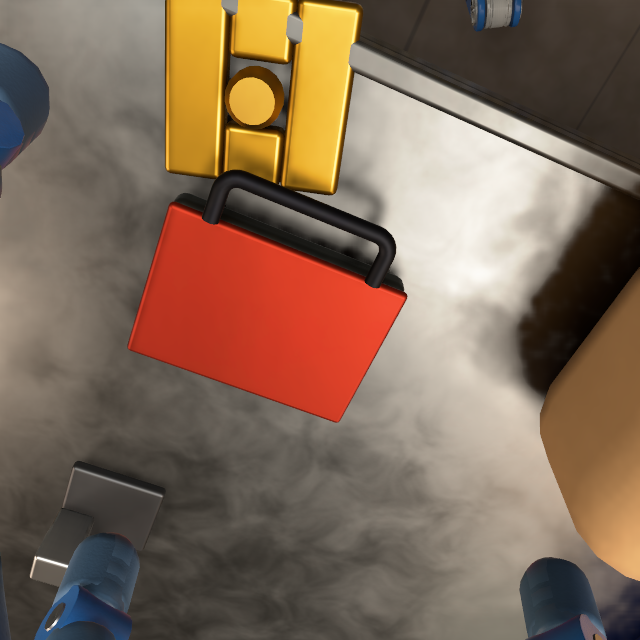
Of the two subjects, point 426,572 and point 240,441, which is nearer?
point 240,441

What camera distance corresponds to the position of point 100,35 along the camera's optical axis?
39.2 centimetres

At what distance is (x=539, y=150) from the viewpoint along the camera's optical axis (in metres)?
0.399

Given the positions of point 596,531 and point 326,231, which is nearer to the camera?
point 596,531

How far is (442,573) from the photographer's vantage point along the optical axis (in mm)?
636

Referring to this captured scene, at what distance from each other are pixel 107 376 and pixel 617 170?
1.401 feet

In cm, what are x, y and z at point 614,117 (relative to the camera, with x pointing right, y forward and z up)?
(55.2, 114.4, 38.0)

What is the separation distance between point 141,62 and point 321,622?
0.596 m

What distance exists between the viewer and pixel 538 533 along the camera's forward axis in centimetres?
60.0

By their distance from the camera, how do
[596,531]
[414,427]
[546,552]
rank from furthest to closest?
[546,552], [414,427], [596,531]

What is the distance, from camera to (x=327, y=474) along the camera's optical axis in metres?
0.574

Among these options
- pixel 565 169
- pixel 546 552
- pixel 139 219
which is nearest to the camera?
pixel 565 169

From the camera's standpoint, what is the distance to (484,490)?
0.575m

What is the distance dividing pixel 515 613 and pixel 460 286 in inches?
16.09

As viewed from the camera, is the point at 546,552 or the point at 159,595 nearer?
the point at 546,552

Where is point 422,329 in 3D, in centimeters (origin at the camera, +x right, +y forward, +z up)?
(8.2, 49.1, -0.8)

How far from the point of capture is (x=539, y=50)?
1093mm

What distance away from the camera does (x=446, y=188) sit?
1.418 feet

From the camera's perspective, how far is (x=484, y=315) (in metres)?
0.482

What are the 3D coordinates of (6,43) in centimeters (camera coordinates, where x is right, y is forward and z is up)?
(-20.4, 39.7, 18.0)

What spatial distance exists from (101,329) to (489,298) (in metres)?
0.315

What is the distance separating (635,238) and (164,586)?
577 mm

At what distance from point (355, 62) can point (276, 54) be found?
4.9cm
